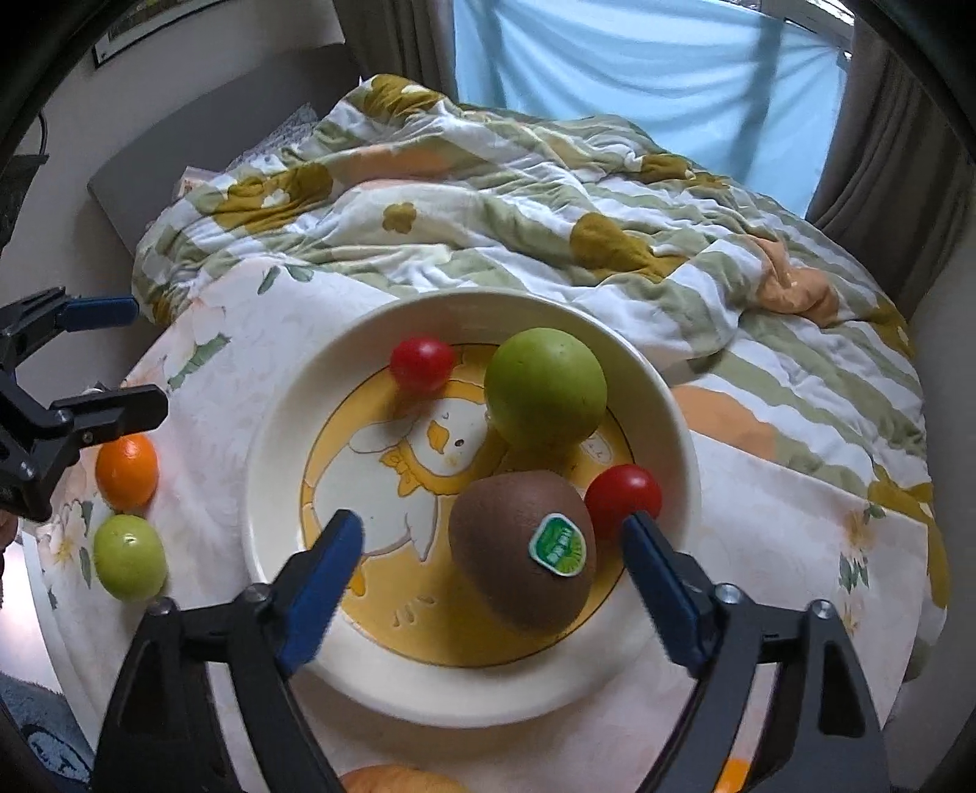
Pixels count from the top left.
How wide do my fingers need to spread to hold the small green fruit @ (543, 378)? Roughly is fine.
Roughly 51 mm

For the log: distance between the bowl @ (412, 645) and the small green fruit @ (543, 378)? Roughly is fine.
Roughly 123 mm

As seen in the photo, which lies farther from the camera: the brown kiwi @ (496, 516) or the small green fruit @ (543, 378)?
The small green fruit

